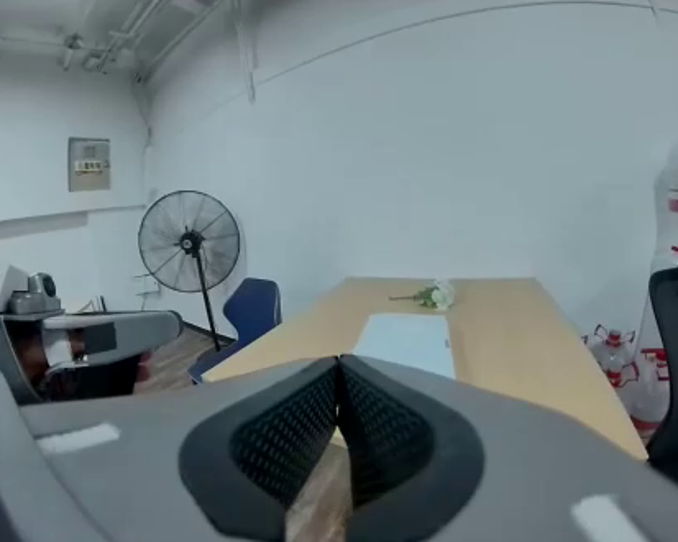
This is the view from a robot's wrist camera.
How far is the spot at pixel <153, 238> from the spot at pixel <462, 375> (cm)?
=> around 201.3 centimetres
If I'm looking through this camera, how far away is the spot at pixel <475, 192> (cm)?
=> around 106.7 centimetres
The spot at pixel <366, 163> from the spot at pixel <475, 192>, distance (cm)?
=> around 59.0 centimetres
